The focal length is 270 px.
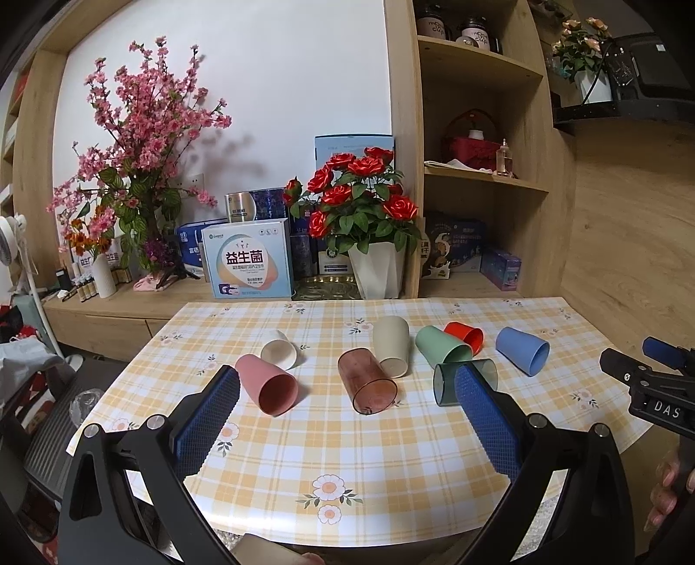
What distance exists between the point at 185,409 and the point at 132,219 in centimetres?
116.0

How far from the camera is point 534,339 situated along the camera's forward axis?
1.329ft

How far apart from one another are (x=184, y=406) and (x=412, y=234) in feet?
1.997

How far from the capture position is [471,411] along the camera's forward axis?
0.091 meters

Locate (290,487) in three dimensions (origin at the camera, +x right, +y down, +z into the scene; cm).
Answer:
(-6.7, 24.3, 25.6)

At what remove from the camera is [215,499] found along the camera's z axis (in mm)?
224

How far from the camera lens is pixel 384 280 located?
72.5 cm

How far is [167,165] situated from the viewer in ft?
2.607

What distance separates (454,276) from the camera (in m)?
0.943

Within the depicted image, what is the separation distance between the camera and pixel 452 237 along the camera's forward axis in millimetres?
928

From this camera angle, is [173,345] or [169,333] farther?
[169,333]

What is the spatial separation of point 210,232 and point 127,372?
1.584ft

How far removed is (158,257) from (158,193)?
0.272 meters

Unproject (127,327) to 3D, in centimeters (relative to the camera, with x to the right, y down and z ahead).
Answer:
(-82.1, 14.2, 75.2)

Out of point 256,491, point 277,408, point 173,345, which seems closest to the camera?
point 256,491

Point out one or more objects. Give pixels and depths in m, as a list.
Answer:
- white pot [377, 272]: 0.713 m
- pale blue box [250, 261]: 0.776 m

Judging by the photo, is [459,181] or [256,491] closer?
[256,491]

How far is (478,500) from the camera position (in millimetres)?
217
